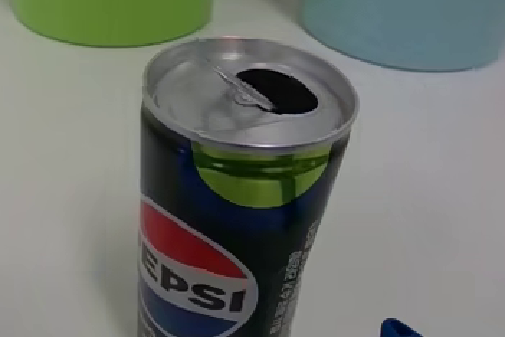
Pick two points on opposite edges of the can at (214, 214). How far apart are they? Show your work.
Real size: about 4.4 cm
Opposite edges: (141, 193), (311, 243)
Size in pixels = sqrt((311 - 141)^2 + (243 - 193)^2) = 177 px
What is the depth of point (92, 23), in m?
0.368
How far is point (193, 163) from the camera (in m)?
0.124
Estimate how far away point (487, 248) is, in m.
0.233
